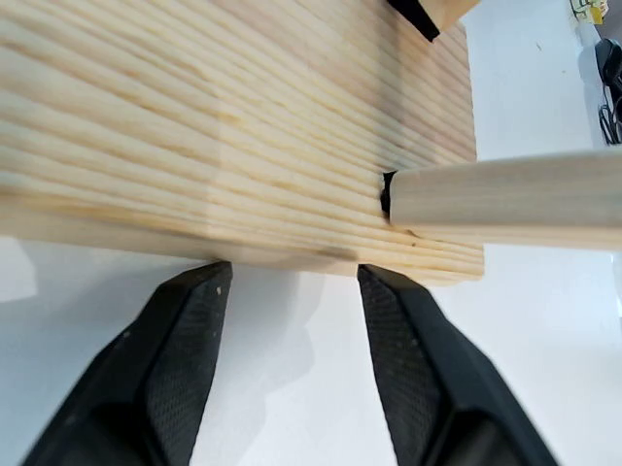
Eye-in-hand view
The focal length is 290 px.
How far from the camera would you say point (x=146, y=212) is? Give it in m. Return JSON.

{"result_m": 0.071}

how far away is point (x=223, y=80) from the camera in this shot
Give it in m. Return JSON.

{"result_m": 0.087}

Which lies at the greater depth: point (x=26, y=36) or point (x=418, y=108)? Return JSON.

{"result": "point (x=418, y=108)"}

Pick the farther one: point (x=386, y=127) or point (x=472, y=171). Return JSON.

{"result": "point (x=386, y=127)"}

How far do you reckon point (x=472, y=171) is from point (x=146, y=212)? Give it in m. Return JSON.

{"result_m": 0.098}

